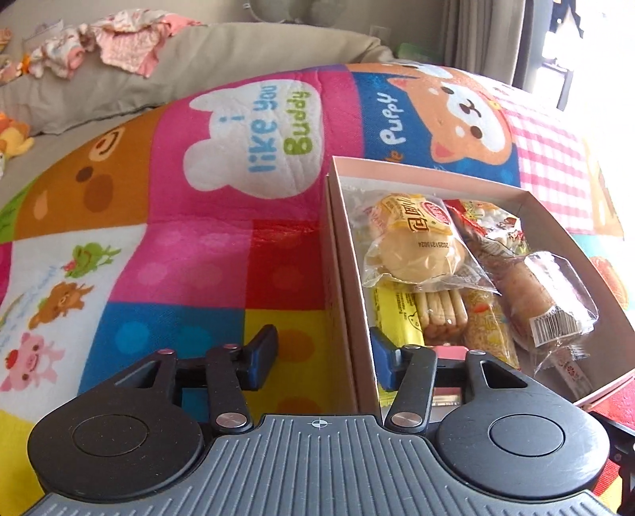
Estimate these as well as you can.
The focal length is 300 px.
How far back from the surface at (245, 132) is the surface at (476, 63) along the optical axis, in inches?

The depth gap between the surface at (245, 132) and the farther surface at (476, 63) is 13.6 in.

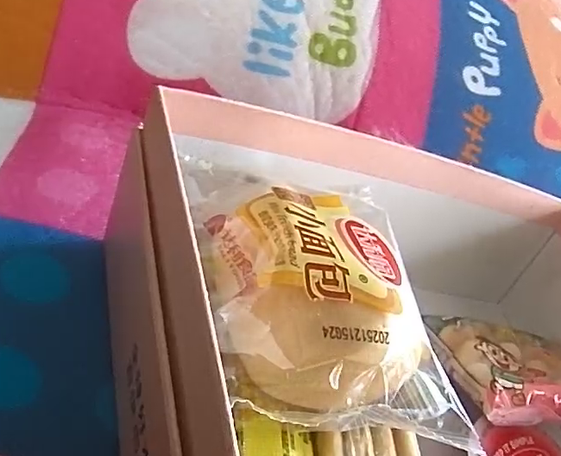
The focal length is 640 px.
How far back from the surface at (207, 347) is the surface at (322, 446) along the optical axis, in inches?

The depth gap between the surface at (207, 347) and the farther surface at (322, 446) is 2.2 in.

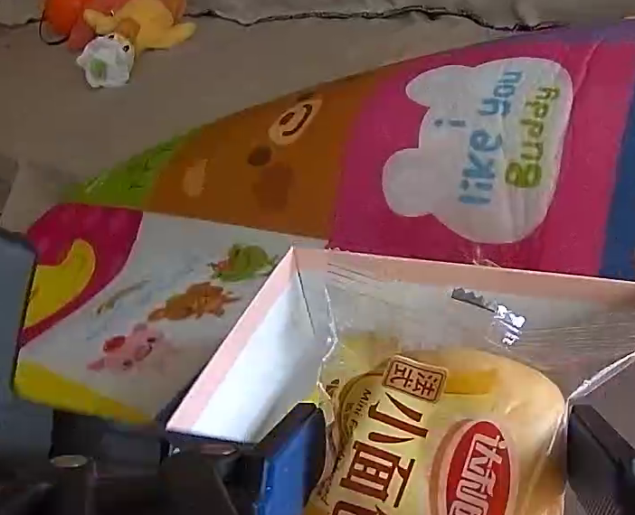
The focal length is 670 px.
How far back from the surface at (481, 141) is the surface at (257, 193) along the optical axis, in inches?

The depth gap between the surface at (481, 141) and the farther surface at (257, 193) is 3.7 in.

